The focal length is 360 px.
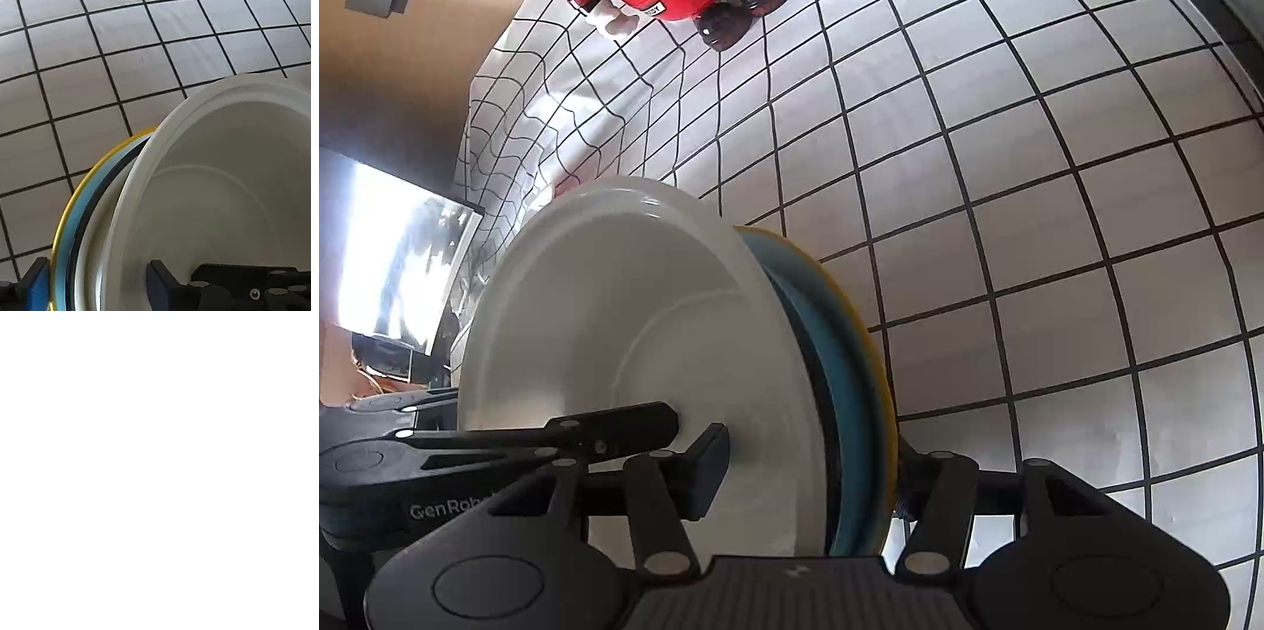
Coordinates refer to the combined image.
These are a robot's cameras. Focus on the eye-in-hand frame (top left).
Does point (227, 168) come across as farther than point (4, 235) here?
No

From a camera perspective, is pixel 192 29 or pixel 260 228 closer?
pixel 260 228

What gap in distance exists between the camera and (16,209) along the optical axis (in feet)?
0.694

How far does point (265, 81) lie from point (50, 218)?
0.502 ft

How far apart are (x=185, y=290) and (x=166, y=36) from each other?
211mm

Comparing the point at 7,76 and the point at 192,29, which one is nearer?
the point at 7,76

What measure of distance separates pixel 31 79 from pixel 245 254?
178 millimetres

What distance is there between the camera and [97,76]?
0.249 meters

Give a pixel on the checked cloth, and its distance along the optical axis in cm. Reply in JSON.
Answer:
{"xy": [1, 46], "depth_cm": 24.0}

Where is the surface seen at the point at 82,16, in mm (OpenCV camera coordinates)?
(-53, -108, 261)

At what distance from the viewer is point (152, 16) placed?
0.899ft

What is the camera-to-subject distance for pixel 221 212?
172 millimetres

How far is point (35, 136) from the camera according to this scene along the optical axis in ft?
0.745

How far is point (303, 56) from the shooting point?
29.9cm

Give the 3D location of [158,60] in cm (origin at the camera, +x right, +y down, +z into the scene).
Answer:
(0.3, -7.1, 26.3)

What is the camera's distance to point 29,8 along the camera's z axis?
0.253 m

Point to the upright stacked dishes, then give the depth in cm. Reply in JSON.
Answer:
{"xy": [243, 211], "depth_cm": 17.4}

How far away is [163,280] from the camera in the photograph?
11.9cm

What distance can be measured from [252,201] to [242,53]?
0.153 metres
